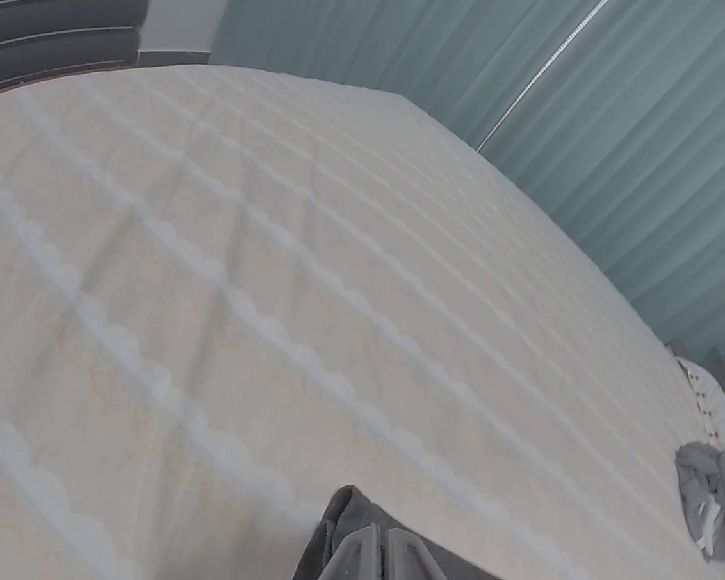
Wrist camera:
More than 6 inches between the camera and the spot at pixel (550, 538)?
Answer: Yes
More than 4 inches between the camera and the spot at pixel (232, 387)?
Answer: Yes
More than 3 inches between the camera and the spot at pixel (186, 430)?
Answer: Yes
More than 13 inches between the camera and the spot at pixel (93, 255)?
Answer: No
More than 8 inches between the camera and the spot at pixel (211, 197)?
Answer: Yes
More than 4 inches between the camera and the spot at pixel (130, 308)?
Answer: Yes
